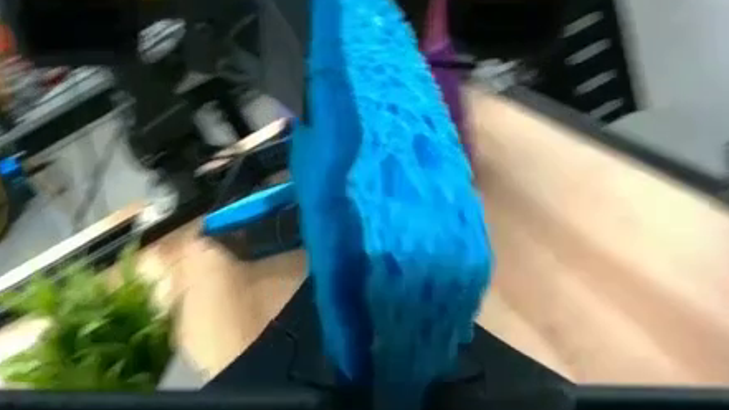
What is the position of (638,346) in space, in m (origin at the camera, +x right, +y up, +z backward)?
(0.141, -0.073, -0.298)

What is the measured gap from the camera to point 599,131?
45.7 centimetres

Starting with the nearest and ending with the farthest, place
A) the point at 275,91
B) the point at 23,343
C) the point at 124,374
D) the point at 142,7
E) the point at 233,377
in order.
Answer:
the point at 233,377 → the point at 275,91 → the point at 142,7 → the point at 124,374 → the point at 23,343

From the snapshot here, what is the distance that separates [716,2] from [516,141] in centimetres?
219.0

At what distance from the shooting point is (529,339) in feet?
1.074

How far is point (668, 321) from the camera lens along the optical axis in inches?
11.91

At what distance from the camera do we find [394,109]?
65 mm

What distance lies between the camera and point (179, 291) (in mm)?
533

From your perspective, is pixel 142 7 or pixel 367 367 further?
pixel 142 7

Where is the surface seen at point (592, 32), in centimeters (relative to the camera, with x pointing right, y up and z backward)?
(28.2, 21.6, -69.3)

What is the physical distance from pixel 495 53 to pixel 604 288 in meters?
0.201

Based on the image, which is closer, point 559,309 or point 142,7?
point 142,7

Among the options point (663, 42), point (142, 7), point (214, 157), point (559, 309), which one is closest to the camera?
point (142, 7)

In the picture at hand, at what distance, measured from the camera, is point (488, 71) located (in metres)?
0.599

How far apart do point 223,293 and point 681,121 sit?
1.651 metres

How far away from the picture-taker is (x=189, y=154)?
0.666 meters

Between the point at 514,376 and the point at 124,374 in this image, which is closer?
the point at 514,376

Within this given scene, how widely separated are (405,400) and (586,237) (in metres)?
0.342

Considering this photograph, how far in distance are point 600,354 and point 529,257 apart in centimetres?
9.0

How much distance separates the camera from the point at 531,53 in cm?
19.1

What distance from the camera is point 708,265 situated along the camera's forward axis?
0.319m

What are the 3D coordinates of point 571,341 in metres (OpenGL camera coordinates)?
(0.114, -0.076, -0.316)

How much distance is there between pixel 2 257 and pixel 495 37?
4302 mm
